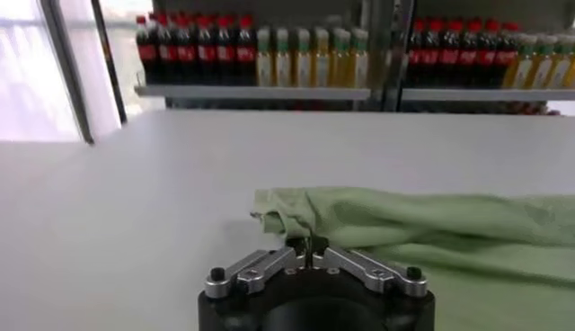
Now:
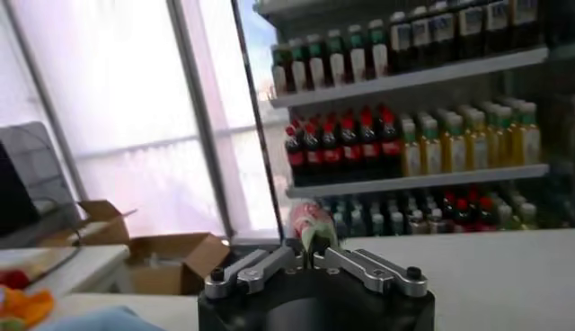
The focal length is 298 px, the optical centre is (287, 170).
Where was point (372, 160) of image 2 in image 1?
[225, 65]
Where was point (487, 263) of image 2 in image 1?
[257, 126]
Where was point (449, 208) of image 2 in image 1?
hidden
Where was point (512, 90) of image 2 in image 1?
[364, 24]
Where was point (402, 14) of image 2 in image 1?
out of view
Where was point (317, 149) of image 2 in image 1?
[170, 45]
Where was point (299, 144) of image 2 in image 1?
[151, 37]
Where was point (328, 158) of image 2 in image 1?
[181, 57]
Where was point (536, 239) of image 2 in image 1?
[306, 116]
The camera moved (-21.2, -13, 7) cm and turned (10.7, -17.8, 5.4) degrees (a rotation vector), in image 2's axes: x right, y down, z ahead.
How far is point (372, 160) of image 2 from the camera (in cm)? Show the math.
Same point in image 1: (225, 65)
Lens distortion: small
Corrected for the turn = (225, 65) rotated by (-10.7, 17.8, -5.4) degrees = (313, 128)
Parallax in x = 313 - 372 = -59 px
Pixels from centre = 313 - 287 = 26 px
Depth = (focal length × move right - pixels from centre × move ahead) / parallax = (298 × (-21.2) - 26 × 7) / (-59) = (-6317.6 - 182) / (-59) = -6499.6 / (-59) = 110.2 cm
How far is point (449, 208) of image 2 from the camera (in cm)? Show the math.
Same point in image 1: hidden, so can't triangulate
Depth by eye ≈ 110.5 cm
